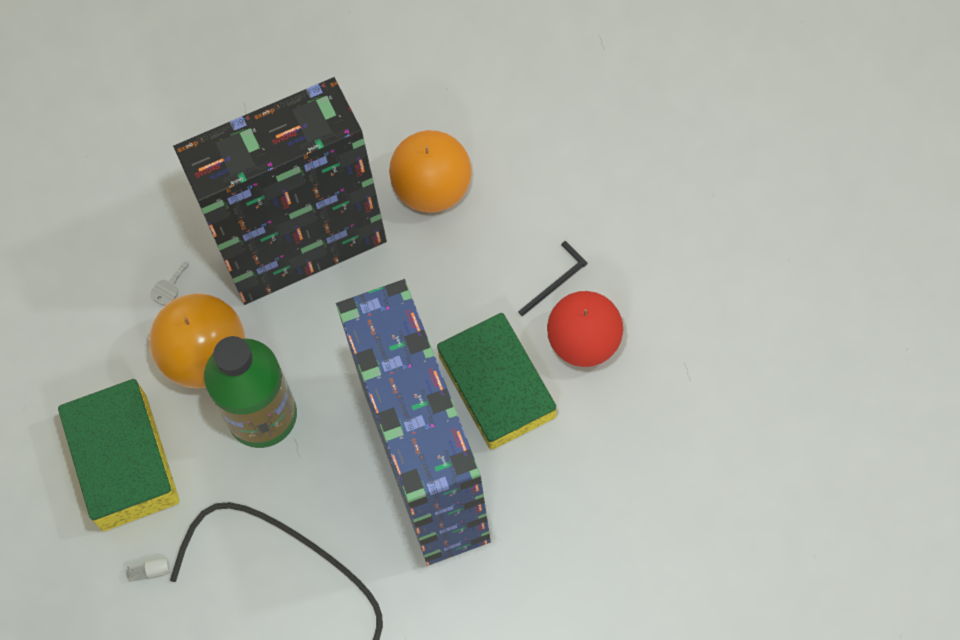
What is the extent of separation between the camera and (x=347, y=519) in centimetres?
140.8

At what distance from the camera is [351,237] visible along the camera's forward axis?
1.472 m

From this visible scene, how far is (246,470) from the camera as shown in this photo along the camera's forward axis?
4.691ft

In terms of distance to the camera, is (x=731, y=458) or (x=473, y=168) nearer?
(x=731, y=458)

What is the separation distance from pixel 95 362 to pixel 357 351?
334 millimetres

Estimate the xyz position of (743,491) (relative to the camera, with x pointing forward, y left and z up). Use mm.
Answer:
(1401, -227, -148)

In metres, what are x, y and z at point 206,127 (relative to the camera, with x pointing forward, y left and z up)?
(1.570, 0.264, 0.186)

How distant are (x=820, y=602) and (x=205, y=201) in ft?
1.990

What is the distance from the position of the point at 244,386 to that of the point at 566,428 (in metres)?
0.289

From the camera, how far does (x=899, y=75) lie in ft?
5.107

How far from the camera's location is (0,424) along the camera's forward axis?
4.783 feet

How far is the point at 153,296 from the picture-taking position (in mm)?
1497

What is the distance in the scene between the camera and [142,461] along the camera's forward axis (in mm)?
1395

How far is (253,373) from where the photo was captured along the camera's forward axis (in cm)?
133.2

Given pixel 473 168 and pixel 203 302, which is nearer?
pixel 203 302

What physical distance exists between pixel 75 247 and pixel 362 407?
0.320 metres

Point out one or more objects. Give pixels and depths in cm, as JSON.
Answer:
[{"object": "sponge", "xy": [118, 455], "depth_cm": 139.8}, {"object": "plug", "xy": [149, 568], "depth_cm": 138.4}]
